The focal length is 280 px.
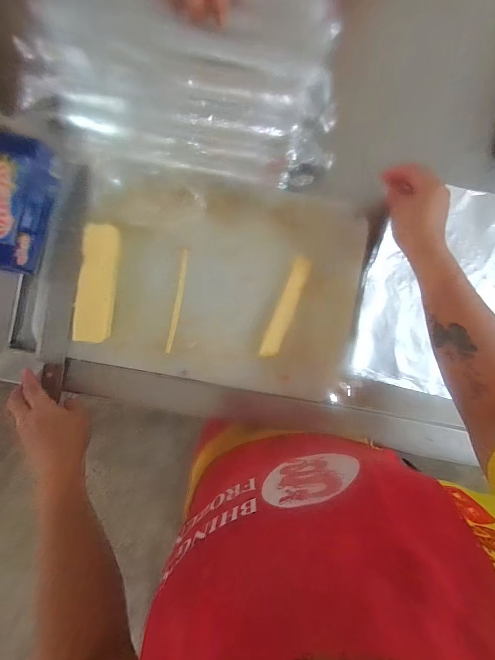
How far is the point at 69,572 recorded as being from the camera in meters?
0.315

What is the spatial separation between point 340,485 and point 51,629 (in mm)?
335

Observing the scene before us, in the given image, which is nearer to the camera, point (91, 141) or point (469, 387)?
point (469, 387)

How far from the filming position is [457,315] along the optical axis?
317mm

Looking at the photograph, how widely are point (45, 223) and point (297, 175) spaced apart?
36.0 cm

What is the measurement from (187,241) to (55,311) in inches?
8.64

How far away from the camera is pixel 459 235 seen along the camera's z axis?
428 millimetres

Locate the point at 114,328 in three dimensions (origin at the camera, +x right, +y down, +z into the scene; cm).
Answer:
(-18.6, -0.2, 39.8)

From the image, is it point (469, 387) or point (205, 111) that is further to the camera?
point (205, 111)

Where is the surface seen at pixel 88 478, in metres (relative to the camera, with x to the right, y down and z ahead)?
(-0.199, 0.186, 0.356)

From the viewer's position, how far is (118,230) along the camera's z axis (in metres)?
0.395

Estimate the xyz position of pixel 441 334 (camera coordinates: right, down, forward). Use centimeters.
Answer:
(22.5, 0.6, 33.1)

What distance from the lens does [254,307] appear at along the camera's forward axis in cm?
45.2

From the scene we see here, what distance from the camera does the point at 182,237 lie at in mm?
405

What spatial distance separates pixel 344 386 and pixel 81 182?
481mm

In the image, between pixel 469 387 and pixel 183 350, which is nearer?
pixel 469 387

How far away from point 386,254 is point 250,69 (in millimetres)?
311

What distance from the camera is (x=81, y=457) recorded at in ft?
1.156

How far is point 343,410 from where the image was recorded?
1.420 ft

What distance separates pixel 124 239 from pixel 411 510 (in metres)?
0.424

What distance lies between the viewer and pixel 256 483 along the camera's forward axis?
0.275 m
